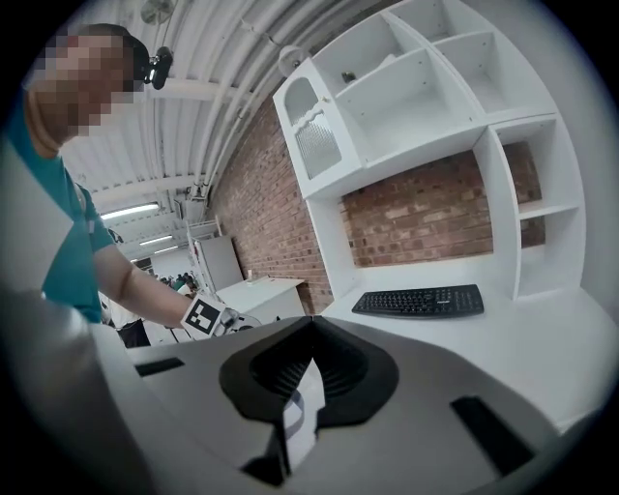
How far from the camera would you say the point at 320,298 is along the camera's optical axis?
124.4 cm

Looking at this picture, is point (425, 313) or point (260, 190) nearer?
point (425, 313)

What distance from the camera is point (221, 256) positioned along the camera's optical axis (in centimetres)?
217.8

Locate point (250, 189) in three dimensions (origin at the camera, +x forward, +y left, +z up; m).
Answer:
(1.561, 0.707, 0.721)

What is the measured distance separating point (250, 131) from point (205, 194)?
6.464 feet

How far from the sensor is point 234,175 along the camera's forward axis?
1.799 metres

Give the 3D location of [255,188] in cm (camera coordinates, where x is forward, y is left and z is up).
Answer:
(148.4, 61.5, 69.2)

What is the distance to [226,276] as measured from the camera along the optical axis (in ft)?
7.150

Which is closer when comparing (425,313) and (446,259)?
(425,313)

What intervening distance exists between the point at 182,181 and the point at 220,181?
888 mm

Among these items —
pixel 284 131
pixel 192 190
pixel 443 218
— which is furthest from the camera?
pixel 192 190

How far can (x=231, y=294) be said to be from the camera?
146.9 centimetres

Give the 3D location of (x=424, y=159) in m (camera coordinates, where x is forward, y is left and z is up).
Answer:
(0.416, -0.420, 0.344)

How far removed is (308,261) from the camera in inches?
48.32

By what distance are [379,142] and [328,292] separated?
1051 millimetres

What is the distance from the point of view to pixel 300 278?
1.364 m

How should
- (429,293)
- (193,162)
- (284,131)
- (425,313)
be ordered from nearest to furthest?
(425,313) → (429,293) → (284,131) → (193,162)

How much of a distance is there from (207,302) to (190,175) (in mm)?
3430

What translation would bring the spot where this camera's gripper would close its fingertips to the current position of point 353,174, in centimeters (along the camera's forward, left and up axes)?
(35.6, -15.1, 31.7)

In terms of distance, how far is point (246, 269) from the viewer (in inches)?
91.22

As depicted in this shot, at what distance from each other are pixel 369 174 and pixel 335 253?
39.2cm

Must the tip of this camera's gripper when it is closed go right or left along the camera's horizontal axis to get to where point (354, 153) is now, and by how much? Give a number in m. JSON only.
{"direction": "right", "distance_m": 0.148}

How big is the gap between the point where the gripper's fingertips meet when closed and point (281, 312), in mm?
1104

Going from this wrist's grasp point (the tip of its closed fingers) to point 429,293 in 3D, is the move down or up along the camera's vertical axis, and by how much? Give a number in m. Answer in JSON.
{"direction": "down", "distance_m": 0.095}

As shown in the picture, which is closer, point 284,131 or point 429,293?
point 429,293

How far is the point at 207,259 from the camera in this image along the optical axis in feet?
6.577

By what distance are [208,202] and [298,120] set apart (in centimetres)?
363.2
